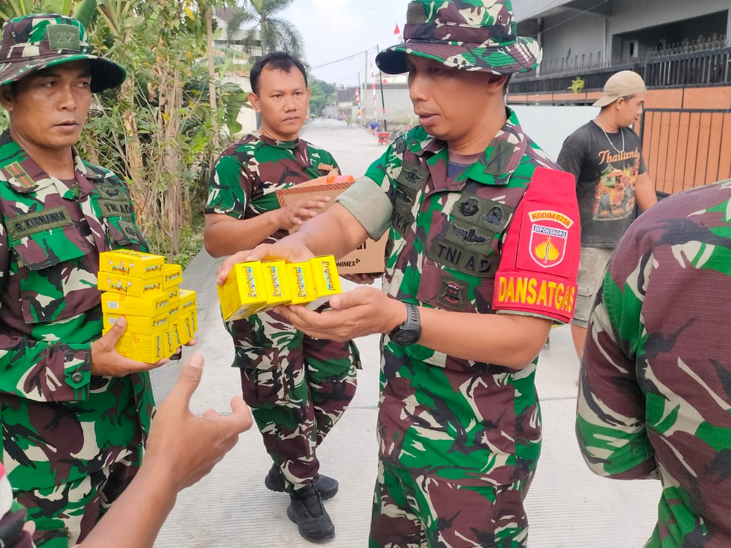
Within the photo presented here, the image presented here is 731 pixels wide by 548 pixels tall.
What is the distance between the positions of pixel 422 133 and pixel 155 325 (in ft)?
3.29

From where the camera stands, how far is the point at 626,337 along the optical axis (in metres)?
1.24

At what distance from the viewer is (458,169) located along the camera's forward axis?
184 cm

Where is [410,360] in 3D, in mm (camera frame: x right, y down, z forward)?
(132, 253, 1870)

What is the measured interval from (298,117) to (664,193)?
607cm

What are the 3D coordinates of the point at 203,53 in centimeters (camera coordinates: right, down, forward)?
(-209, -287, 840)

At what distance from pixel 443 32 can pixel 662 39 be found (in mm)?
14749

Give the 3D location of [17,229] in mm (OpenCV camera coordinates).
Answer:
(-1003, -129, 1887)

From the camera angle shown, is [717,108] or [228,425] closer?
[228,425]

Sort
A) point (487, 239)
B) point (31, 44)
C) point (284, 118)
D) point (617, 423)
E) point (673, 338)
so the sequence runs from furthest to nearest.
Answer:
point (284, 118)
point (31, 44)
point (487, 239)
point (617, 423)
point (673, 338)

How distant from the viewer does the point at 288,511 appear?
3055mm

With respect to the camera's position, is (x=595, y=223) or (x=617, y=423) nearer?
(x=617, y=423)

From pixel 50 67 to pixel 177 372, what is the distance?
2721mm

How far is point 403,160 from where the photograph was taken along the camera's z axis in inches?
78.9

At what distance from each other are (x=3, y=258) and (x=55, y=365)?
0.34 meters

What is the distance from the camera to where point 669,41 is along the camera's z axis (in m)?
14.1

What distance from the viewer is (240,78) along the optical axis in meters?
28.1

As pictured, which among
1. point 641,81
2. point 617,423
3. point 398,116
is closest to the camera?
point 617,423

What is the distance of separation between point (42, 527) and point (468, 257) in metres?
1.49

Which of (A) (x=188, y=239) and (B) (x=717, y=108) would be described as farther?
(A) (x=188, y=239)

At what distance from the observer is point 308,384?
309 centimetres

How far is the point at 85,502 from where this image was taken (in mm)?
2020

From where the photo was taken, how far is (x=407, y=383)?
1.87 m
